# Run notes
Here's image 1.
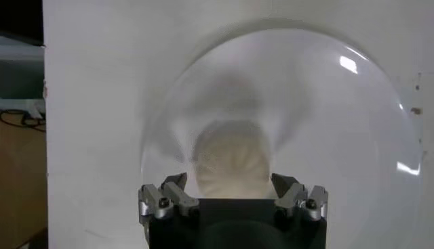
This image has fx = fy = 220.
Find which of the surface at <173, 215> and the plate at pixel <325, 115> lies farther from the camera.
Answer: Farther: the plate at pixel <325, 115>
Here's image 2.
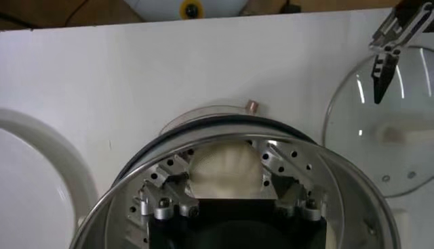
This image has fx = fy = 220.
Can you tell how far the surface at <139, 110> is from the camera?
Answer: I'd estimate 0.363 m.
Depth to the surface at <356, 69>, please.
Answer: Its depth is about 0.384 m.
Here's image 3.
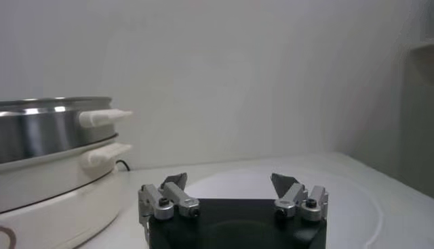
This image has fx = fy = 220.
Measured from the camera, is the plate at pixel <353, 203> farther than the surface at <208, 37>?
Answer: no
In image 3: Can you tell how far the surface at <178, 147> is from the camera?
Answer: Its depth is about 0.694 m.
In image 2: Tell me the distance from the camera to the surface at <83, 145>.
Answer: About 0.365 m.
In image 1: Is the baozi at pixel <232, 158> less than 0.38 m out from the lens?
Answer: yes
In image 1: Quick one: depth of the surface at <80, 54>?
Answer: Roughly 0.242 m from the viewpoint.
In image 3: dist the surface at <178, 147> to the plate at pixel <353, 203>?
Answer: 0.492 m or so.
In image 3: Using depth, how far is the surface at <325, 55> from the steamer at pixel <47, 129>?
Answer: Roughly 0.680 m in a straight line.
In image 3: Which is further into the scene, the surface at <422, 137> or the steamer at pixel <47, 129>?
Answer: I think the surface at <422, 137>.
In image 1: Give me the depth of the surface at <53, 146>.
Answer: About 0.242 m.
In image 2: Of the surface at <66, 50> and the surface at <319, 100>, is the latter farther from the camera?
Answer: yes
